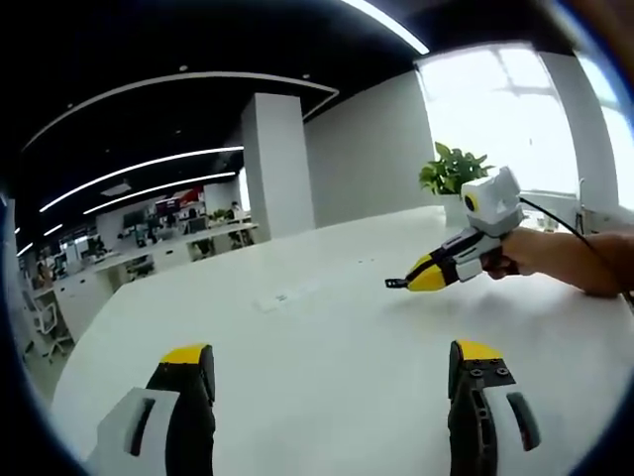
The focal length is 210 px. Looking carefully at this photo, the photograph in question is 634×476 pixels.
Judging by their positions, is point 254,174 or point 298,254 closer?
point 298,254

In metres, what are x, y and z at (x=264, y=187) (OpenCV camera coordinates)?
(-0.774, -0.755, 2.436)

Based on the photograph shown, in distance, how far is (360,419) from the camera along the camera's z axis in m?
0.119

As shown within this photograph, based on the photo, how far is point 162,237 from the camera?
9.603ft

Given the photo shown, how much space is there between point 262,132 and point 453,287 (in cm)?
269.6

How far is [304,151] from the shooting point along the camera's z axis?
266.3 centimetres

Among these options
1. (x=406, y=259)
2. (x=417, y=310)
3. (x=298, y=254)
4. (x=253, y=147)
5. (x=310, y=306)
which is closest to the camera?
(x=417, y=310)

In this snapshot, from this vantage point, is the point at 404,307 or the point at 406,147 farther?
the point at 406,147

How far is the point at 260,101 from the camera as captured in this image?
213.3 centimetres

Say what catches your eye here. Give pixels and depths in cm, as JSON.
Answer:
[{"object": "potted plant", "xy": [455, 171], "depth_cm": 70.5}, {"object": "white pillar", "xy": [277, 163], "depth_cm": 247.2}, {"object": "large white table", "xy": [327, 366], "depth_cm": 18.5}]

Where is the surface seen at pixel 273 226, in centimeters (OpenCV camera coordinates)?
(-67.0, -28.6, 260.0)

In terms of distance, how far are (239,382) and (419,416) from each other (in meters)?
0.167

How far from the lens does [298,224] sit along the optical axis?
2807mm

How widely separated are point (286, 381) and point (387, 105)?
292.3 centimetres

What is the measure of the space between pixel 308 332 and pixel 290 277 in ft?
0.688

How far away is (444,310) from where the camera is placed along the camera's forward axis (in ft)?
0.780

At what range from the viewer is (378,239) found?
676 mm

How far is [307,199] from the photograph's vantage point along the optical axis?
283.0 centimetres
